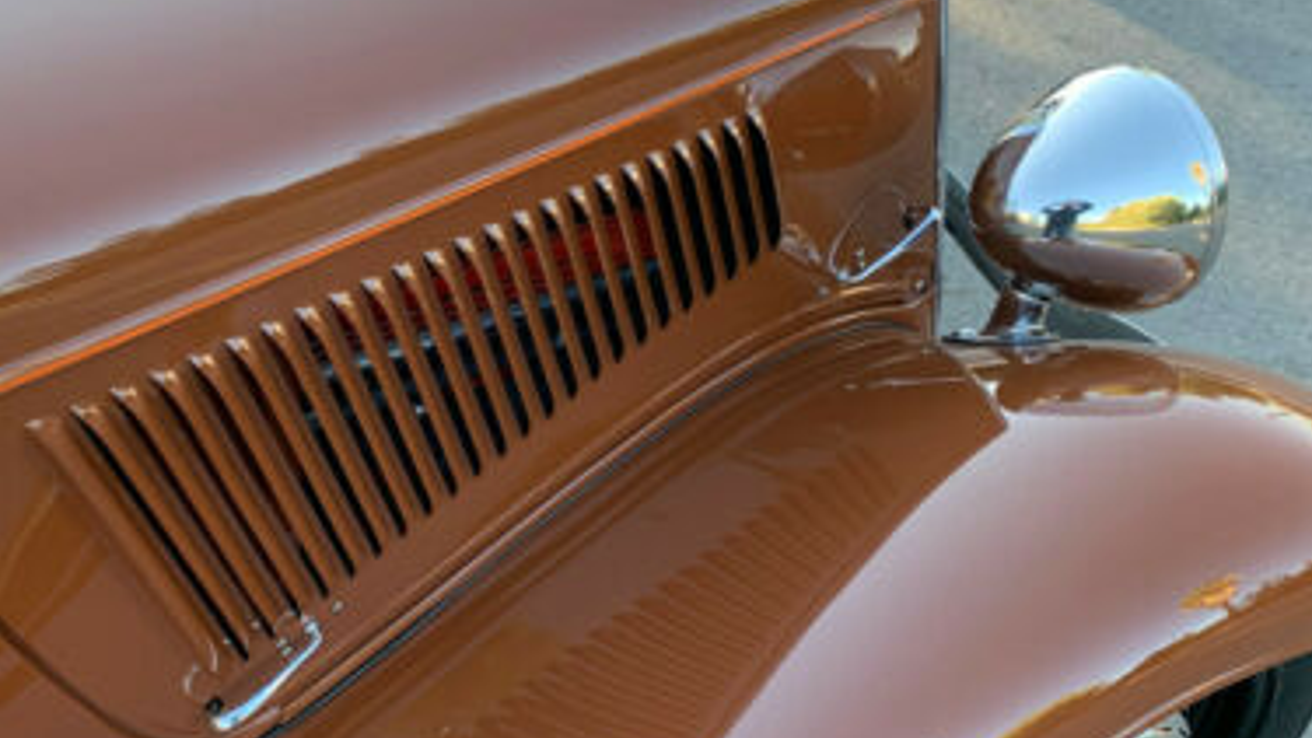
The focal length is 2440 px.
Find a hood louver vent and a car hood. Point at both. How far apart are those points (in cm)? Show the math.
Hood louver vent: pixel (411, 382), depth ≈ 202.4 cm
Car hood: pixel (236, 19), depth ≈ 196.5 cm
Offset in the image plane ≈ 32.4 cm
Depth offset = 202.4 − 196.5 = 5.9 cm
Straight-line distance = √(offset in the image plane² + depth offset²) = √(32.4² + 5.9²) = 32.9 cm
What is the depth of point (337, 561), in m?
2.020
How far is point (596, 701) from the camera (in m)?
1.997
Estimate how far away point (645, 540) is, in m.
2.127
